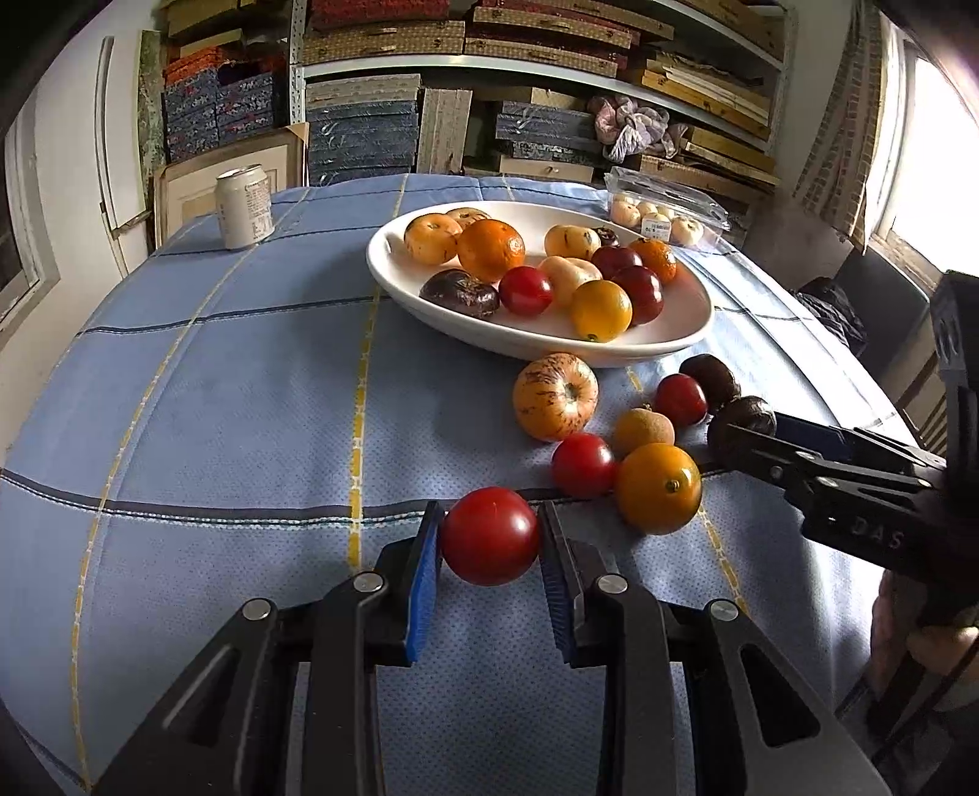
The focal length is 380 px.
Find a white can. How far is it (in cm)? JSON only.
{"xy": [243, 191], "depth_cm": 27.1}
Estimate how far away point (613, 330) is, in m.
0.205
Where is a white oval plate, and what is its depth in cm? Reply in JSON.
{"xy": [684, 319], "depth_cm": 23.6}
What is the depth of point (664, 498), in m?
0.125
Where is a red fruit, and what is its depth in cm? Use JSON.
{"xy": [487, 537], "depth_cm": 10.2}
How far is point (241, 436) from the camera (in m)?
0.160
